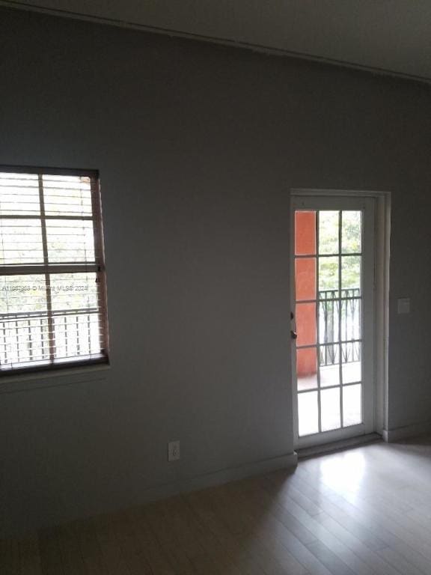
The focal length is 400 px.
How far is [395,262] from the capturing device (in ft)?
10.8

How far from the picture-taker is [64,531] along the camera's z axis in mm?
2295

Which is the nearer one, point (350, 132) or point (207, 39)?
point (207, 39)

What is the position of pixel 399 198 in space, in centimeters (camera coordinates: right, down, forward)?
(149, -72, 326)

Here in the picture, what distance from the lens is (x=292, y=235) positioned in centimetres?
297

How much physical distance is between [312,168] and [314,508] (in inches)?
88.9

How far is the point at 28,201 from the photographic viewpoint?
221 cm

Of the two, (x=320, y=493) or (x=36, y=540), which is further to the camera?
(x=320, y=493)

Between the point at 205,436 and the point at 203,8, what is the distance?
255 cm

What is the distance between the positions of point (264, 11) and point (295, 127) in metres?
0.80

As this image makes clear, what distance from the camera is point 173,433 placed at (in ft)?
8.57

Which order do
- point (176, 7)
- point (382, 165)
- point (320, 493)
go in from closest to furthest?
point (176, 7), point (320, 493), point (382, 165)

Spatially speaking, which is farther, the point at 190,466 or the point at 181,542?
the point at 190,466

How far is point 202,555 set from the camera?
6.87 ft

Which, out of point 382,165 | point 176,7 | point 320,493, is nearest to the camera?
point 176,7

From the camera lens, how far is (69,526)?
233 cm

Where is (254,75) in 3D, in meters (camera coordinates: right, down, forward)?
(0.26, -1.40, 2.66)

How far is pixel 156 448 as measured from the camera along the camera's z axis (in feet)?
8.44

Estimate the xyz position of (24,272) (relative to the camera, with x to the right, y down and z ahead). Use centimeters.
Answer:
(-106, -8, 222)

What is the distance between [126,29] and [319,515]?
10.0ft

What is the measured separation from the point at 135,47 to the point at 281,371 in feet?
7.55

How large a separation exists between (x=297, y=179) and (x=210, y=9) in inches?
46.5

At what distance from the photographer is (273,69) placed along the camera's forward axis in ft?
8.91
